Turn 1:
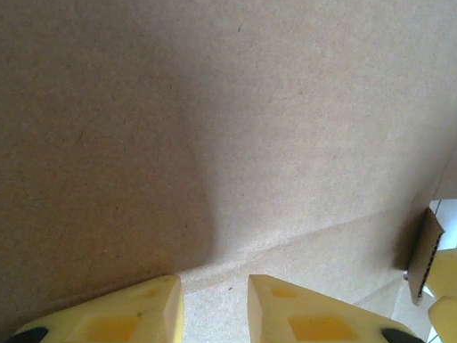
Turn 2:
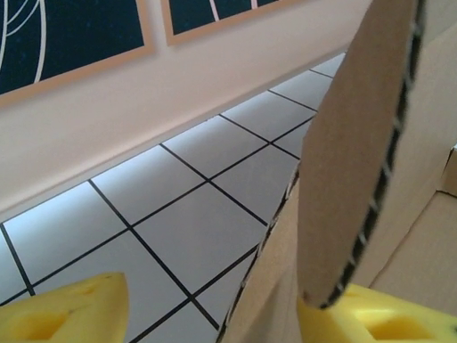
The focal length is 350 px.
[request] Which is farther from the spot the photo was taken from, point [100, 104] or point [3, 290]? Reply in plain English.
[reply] Of the two, point [100, 104] and point [3, 290], the farther is point [100, 104].
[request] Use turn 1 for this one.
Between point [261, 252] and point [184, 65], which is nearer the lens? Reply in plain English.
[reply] Comparing point [184, 65] and point [261, 252], the smaller distance from the camera belongs to point [184, 65].
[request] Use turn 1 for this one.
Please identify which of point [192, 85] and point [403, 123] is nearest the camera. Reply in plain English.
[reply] Looking at point [192, 85] and point [403, 123], the camera sits closer to point [192, 85].
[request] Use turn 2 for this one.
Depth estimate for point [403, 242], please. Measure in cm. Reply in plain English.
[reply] Point [403, 242] lies at roughly 31.7 cm from the camera.
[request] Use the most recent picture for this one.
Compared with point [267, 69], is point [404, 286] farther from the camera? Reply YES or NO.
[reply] NO.
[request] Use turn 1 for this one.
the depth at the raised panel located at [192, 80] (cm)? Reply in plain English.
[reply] As far as I can tell, the raised panel located at [192, 80] is 7.8 cm from the camera.
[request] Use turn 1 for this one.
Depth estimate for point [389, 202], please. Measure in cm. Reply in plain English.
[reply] The range from the camera to point [389, 202] is 18.6 cm.
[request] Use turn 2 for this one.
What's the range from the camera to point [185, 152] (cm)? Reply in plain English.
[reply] As far as I can tell, point [185, 152] is 43.3 cm from the camera.
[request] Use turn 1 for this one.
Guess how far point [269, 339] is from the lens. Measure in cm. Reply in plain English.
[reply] Measured from the camera, point [269, 339] is 6.7 cm away.
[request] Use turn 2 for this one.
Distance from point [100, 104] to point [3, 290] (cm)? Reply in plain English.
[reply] The estimated distance from point [100, 104] to point [3, 290] is 22.1 cm.
